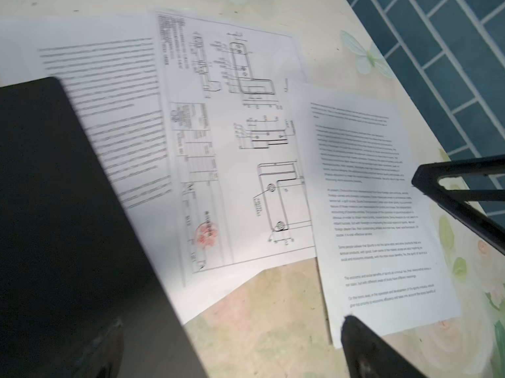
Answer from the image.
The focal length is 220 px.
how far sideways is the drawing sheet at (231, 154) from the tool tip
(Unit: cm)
Estimate: 0.3 cm to the right.
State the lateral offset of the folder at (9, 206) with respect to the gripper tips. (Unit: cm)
15.9 cm to the left.
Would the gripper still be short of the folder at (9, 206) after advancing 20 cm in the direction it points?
No.
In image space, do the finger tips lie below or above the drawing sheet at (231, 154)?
The finger tips appear below the drawing sheet at (231, 154) in the camera image.
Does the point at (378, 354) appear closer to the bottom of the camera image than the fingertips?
Yes.
